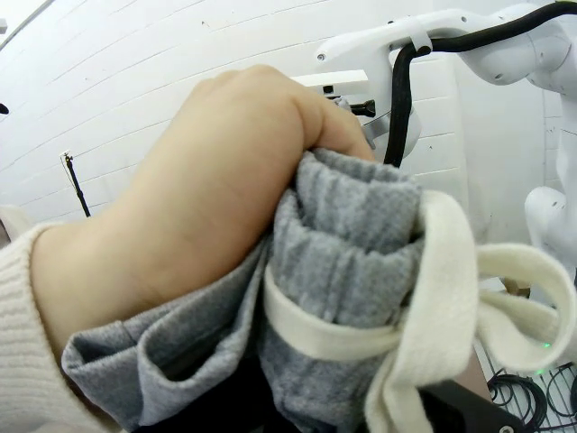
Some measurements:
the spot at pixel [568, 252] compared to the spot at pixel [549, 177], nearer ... the spot at pixel [568, 252]
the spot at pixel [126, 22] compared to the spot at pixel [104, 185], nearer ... the spot at pixel [126, 22]
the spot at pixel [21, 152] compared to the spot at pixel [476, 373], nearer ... the spot at pixel [476, 373]
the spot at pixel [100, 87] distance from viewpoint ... 5.2ft
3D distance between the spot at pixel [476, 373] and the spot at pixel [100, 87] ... 7.0ft
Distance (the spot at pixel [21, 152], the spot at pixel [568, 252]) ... 9.6ft
